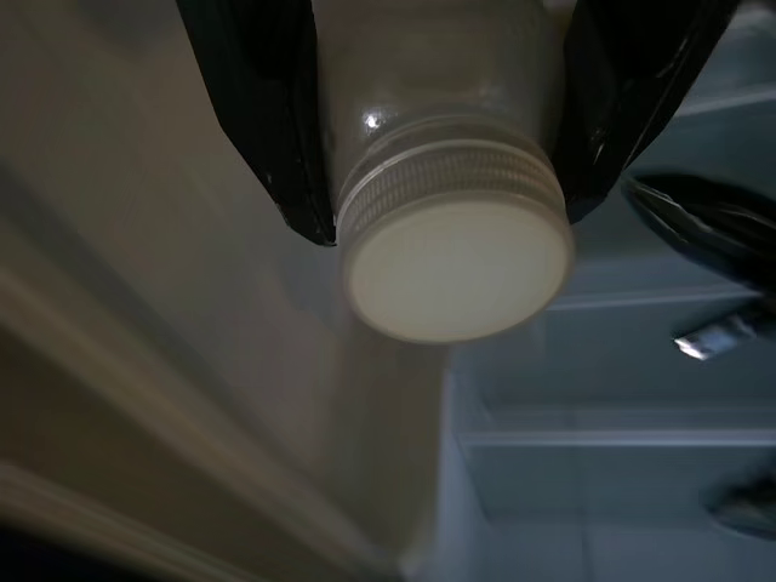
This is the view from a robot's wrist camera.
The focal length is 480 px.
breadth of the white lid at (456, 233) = 3 cm
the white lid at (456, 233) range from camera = 7 cm
